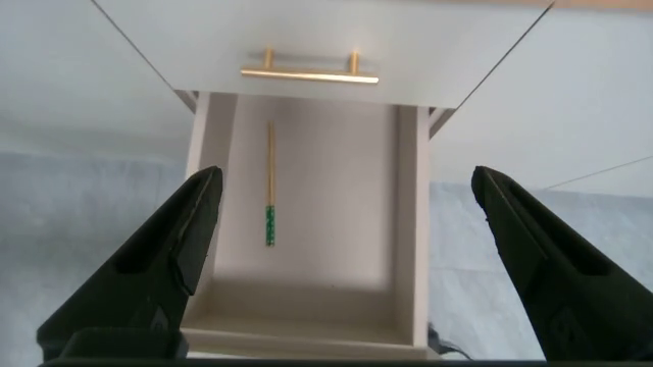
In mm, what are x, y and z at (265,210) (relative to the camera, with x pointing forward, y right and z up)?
(619, -109, -52)

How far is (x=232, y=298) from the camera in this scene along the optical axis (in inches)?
22.74

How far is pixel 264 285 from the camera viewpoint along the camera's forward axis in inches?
22.92

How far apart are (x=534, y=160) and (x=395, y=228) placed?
35.0cm

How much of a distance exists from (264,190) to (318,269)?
178mm

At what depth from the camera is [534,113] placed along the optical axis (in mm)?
449

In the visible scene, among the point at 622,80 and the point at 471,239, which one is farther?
the point at 471,239

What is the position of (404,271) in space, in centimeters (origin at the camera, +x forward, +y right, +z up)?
(51.9, 12.5, -14.0)

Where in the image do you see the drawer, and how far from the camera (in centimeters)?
(342, 234), 59.8 centimeters

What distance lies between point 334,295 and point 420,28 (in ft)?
1.47

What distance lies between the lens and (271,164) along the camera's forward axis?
63.4 centimetres

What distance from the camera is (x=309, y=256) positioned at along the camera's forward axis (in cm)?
59.2

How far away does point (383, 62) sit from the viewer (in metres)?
0.33

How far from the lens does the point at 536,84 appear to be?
0.36 meters

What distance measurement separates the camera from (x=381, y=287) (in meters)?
0.58

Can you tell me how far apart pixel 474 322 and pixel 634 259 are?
0.51 metres

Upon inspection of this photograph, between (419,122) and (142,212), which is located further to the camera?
(142,212)

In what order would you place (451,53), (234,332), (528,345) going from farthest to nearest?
(528,345)
(234,332)
(451,53)
